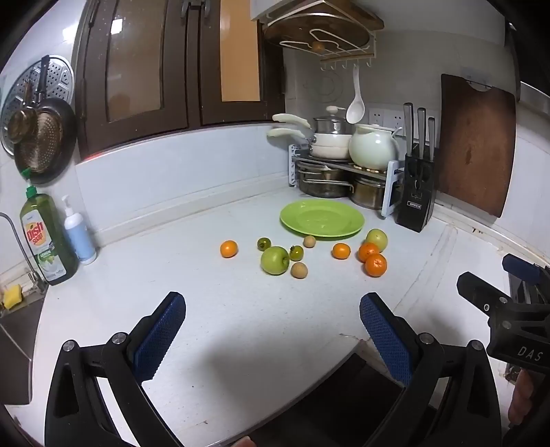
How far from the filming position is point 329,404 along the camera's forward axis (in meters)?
0.192

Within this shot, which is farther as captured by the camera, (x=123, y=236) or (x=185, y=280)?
(x=123, y=236)

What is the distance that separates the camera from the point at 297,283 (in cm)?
35.0

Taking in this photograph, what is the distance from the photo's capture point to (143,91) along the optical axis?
0.445m

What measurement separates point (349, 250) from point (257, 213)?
0.305 metres

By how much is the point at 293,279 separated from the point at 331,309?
0.300 feet

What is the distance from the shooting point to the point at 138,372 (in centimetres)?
5.4

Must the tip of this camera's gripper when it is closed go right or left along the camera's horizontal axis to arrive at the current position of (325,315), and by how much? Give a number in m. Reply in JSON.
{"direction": "right", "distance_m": 0.077}

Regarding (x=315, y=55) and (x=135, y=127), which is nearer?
(x=135, y=127)

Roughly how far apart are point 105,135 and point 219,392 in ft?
2.220

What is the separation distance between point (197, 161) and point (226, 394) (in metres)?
0.593

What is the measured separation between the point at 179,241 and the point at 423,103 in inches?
33.11

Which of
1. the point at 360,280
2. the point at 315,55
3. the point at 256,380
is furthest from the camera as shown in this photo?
the point at 315,55

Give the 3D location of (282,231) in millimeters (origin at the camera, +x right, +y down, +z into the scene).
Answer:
(23, -3, 509)

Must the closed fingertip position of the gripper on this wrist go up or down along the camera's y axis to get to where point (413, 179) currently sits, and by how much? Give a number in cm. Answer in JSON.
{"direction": "up", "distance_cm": 17.3}

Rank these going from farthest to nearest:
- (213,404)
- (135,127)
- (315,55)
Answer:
(315,55) → (135,127) → (213,404)

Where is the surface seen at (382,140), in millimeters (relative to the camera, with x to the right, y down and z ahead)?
(297, -251, 479)

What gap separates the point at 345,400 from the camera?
7.61 inches

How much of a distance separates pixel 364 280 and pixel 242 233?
302mm

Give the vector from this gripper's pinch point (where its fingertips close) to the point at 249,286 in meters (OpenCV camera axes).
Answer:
(-0.038, 0.055, 0.216)

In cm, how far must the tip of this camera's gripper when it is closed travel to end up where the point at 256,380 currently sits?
15.6

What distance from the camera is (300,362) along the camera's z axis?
8.76 inches

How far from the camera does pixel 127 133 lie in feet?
1.527

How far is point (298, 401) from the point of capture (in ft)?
0.608

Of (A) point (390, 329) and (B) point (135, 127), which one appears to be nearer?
(A) point (390, 329)

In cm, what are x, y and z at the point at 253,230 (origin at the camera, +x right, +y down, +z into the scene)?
(-4.7, -0.7, 52.2)

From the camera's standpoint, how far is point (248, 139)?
0.657 metres
